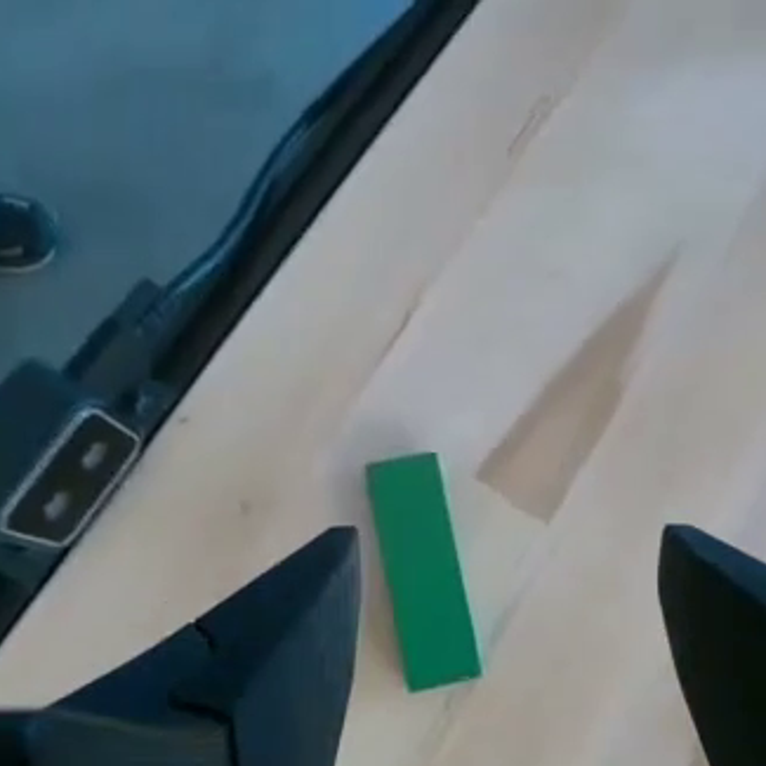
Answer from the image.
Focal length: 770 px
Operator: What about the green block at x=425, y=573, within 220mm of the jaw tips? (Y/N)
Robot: Y
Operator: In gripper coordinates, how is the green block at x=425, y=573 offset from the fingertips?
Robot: left 18mm, down 78mm, forward 123mm
